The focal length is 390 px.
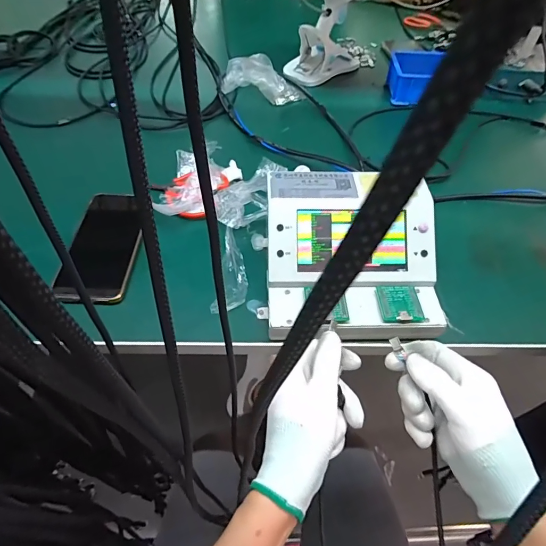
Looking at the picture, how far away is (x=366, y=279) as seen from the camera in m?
0.39

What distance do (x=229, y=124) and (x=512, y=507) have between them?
0.58 m

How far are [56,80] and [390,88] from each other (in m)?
0.59

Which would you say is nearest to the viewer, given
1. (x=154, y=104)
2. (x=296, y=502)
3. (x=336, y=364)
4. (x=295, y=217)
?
(x=296, y=502)

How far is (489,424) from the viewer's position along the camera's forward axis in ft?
0.96

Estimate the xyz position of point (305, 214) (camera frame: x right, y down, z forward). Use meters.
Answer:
(0.032, -0.059, 0.390)

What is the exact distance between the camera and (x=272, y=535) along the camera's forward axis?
26.6 cm

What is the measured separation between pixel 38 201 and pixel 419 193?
0.34 metres

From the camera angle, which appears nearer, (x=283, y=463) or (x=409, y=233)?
(x=283, y=463)

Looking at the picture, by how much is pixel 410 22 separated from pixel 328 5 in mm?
302

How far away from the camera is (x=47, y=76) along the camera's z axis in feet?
2.23

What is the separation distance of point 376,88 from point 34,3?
1052 mm

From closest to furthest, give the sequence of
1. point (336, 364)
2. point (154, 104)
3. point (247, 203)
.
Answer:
point (336, 364) → point (247, 203) → point (154, 104)

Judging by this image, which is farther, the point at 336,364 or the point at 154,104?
the point at 154,104

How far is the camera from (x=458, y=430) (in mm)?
292

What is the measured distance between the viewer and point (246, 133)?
589 millimetres

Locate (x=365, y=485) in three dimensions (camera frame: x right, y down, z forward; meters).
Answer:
(0.117, 0.266, 0.485)

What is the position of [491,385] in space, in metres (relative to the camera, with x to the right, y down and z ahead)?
(0.181, 0.093, 0.320)

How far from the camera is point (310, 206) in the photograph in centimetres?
39.0

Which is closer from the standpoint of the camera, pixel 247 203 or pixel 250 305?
pixel 250 305

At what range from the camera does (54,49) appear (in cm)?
72.4

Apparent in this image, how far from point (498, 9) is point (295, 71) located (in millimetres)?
559

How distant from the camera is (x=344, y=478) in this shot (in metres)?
0.50
